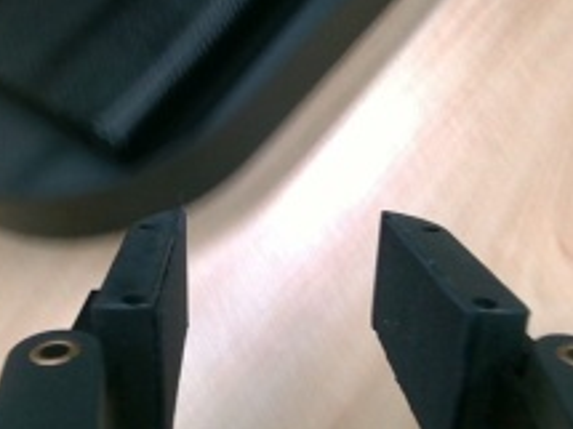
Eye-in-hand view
### Give me the depth of point 361,70. (in centimetres) Answer in a sentence.
Relative to the camera, point 361,70 sits at a depth of 20.6 cm.

### Depth check: which is nearer the camera, point 478,323 or point 182,171? Answer in a sentence.
In the comparison between point 478,323 and point 182,171, the closer to the camera is point 478,323.

### Point 33,254 is how far from the camera, in centimetres? Answer in a sentence.
Looking through the camera, point 33,254 is about 18.4 cm away.

### What's the z-distance of point 347,289 from the camera, in centimetres? Answer in a sentence.
Point 347,289 lies at roughly 16.8 cm from the camera.

### How far is point 331,259 from me, looking through this camera, in centimetres? Answer in a sentence.
The distance between the lens and point 331,259 is 17.3 cm.

### how far apart point 331,259 and point 33,254
(in centimetres) Answer in a sentence.
Going straight from point 331,259 to point 33,254 covers 9.8 cm.

